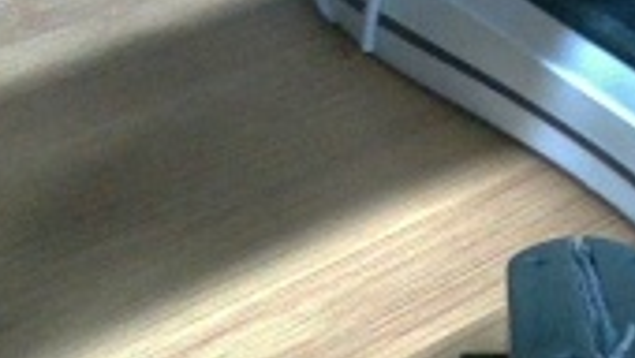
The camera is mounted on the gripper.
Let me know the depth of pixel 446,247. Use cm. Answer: Roughly 13.7 cm from the viewpoint.
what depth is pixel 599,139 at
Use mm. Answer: Close to 132 mm.
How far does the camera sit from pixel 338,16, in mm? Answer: Approximately 186 mm.
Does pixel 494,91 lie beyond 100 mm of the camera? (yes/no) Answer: yes
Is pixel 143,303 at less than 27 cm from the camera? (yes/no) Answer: yes
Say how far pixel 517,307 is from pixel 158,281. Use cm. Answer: 7.6 cm
